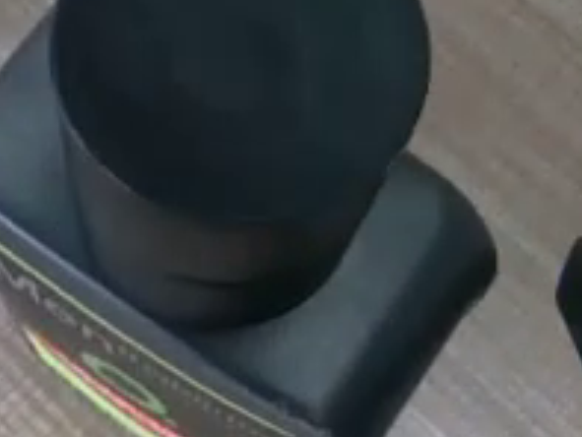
Q1. What distance separates point 208,397 from the camera?
A1. about 11.9 cm

Q2. What distance separates point 506,320 from the camera?
A2. about 22.4 cm

Q3. What distance separates point 568,214 from the camera?
A3. about 23.5 cm

Q4. What distance separates point 175,264 from the camera?
A4. about 9.1 cm

Q5. What distance separates point 276,361 from the camera?
A5. about 10.9 cm

Q6. What distance separates point 25,110 from the camera?
A6. about 11.3 cm

Q7. How far is point 72,296 from me, looking through this camera?
A7. about 11.4 cm

Q8. Point 72,296 from point 208,397, distance?
A8. about 2.1 cm

